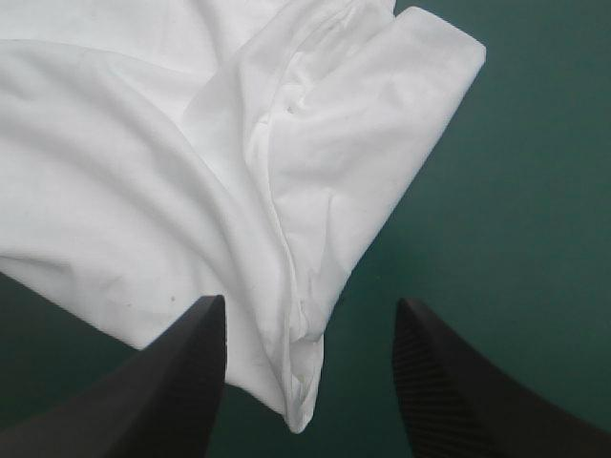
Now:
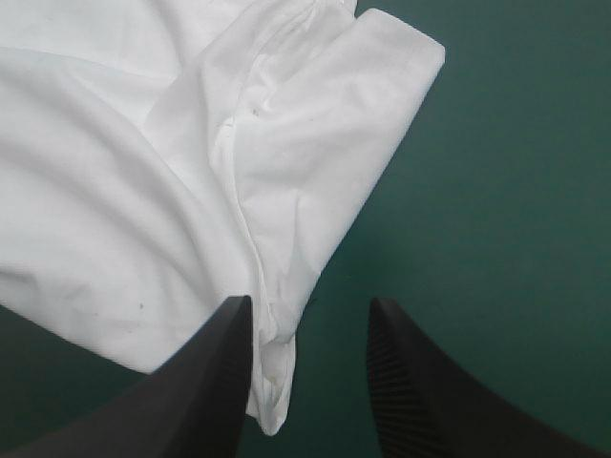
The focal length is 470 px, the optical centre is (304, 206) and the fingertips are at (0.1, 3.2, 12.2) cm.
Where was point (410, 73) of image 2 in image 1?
[449, 73]
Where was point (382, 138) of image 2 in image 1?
[418, 138]
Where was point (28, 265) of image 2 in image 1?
[64, 255]
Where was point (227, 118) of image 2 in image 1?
[263, 116]
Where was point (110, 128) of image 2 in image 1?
[147, 123]
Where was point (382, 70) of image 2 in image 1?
[420, 69]
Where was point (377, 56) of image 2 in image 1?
[415, 55]
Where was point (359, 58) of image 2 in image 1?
[397, 57]
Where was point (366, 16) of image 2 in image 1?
[405, 14]
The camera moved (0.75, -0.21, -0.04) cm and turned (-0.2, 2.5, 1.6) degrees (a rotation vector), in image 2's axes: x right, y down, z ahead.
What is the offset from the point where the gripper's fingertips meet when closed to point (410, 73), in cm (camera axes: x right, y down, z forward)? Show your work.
Same point in image 1: (449, 73)
Lens distortion: small
Without the rotation = (449, 73) rotated by (0.2, -2.5, -1.6) degrees = (423, 69)
Disparity in x = 423 - 410 = 13 px
Pixels from centre = 423 - 304 = 119 px
Depth = (focal length * move right - pixels from centre * move ahead) / disparity = (470 * 0.75 - 119 * (-0.04)) / 13 = (352.5 - (-4.76)) / 13 = 357.26 / 13 = 27.5 cm
Right of the camera = (x - centre x) * depth / focal length = (410 - 304) * 27.5 / 470 = 6.2 cm
Down from the camera = (y - centre y) * depth / focal length = (73 - 206) * 27.5 / 470 = -7.8 cm
From the fingertips = (right, down, depth) - fingertips = (6.2, -7.8, 27.5) - (0.1, 3.2, 12.2) = (6.1, -11.0, 15.3) cm
Between the fingers? no
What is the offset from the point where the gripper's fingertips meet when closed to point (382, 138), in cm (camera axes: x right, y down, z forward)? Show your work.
Same point in image 1: (418, 138)
Lens distortion: small
Without the rotation = (418, 138) rotated by (0.2, -2.5, -1.6) degrees = (395, 134)
Disparity in x = 395 - 382 = 13 px
Pixels from centre = 395 - 304 = 91 px
Depth = (focal length * move right - pixels from centre * move ahead) / disparity = (470 * 0.75 - 91 * (-0.04)) / 13 = (352.5 - (-3.64)) / 13 = 356.14 / 13 = 27.4 cm
Right of the camera = (x - centre x) * depth / focal length = (382 - 304) * 27.4 / 470 = 4.5 cm
Down from the camera = (y - centre y) * depth / focal length = (138 - 206) * 27.4 / 470 = -4.0 cm
From the fingertips = (right, down, depth) - fingertips = (4.5, -4.0, 27.4) - (0.1, 3.2, 12.2) = (4.4, -7.2, 15.2) cm
Between the fingers? no
